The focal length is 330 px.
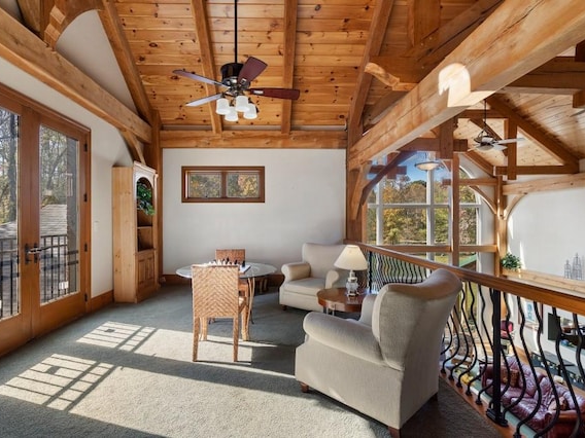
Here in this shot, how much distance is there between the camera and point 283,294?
4.53 m

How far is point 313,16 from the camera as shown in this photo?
15.0 ft

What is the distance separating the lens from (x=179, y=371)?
107 inches

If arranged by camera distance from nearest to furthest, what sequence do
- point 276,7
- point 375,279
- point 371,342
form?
point 371,342, point 276,7, point 375,279

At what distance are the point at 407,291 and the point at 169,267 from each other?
5.46 m

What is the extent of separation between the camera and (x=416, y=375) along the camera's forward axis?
2.06 metres

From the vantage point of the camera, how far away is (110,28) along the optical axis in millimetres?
4476

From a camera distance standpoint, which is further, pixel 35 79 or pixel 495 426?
pixel 35 79

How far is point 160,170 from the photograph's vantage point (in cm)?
629

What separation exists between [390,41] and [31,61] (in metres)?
4.46

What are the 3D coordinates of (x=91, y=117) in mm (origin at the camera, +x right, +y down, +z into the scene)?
(-2821, -1419, 4470)

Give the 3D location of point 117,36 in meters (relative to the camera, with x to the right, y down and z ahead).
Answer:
(-2.49, -2.61, 4.57)

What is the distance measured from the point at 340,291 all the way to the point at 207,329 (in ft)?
5.02

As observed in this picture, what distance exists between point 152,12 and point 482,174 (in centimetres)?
834

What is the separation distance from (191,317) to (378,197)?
5745mm

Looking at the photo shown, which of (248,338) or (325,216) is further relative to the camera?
(325,216)

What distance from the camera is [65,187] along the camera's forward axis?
3938mm

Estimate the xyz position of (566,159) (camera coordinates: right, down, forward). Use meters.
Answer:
(5.67, -1.22, 6.96)

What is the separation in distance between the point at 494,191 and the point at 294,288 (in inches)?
277

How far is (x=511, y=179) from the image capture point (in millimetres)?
6779

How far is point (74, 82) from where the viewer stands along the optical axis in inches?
144

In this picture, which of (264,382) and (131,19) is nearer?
(264,382)

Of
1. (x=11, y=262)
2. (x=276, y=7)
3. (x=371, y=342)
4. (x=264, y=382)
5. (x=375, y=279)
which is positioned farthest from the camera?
(x=375, y=279)
